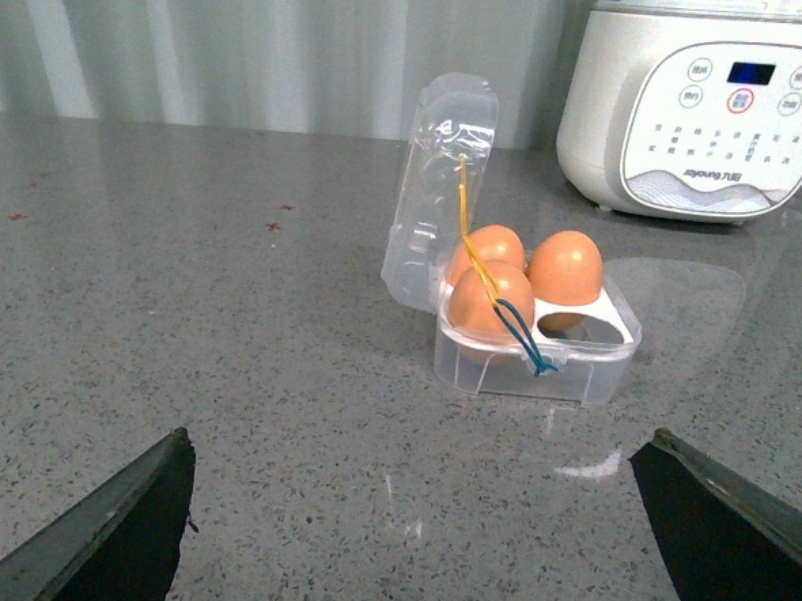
Prompt: Along the gripper's axis, how far is the open box at (536, 367) ahead of the jaws (inches)? A rough figure will do.
Response: 5 inches

Prompt: how far left-right is the open box at (536, 367) relative to the hand
I need it in inches. A rough figure will do.
Response: 3 inches to the right

